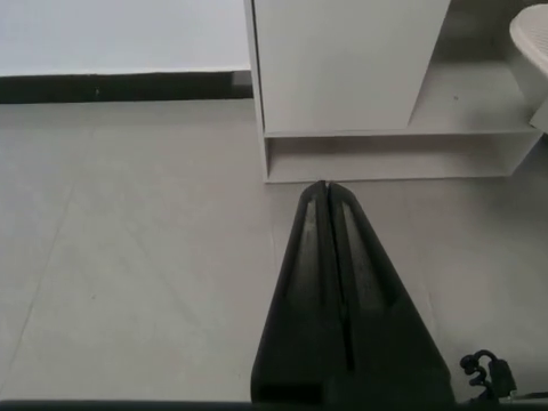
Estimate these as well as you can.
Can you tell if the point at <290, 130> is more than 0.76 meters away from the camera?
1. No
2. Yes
1.
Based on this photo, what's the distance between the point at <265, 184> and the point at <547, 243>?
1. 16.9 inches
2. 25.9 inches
1.
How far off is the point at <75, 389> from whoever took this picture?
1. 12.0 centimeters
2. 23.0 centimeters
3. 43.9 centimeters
3.
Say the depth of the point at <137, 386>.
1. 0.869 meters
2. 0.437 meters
2.
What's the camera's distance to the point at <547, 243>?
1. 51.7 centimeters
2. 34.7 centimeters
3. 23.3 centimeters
1.
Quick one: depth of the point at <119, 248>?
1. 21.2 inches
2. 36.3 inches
1.
